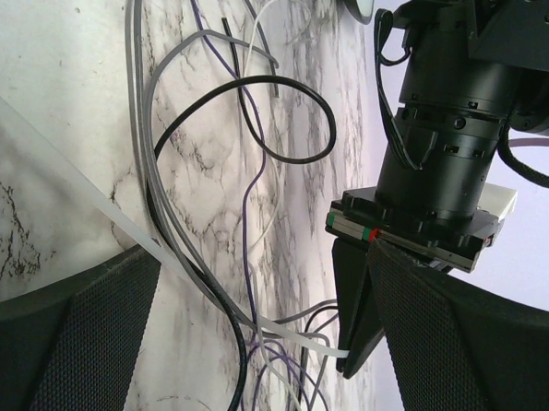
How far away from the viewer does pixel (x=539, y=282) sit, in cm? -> about 57.6 centimetres
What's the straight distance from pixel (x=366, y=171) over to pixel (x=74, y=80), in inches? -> about 20.8 inches
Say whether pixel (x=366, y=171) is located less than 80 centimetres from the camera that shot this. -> yes
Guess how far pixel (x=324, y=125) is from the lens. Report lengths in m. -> about 0.396 metres
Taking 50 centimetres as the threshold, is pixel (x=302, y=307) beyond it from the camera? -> no
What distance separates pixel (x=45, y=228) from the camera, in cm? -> about 11.4 centimetres
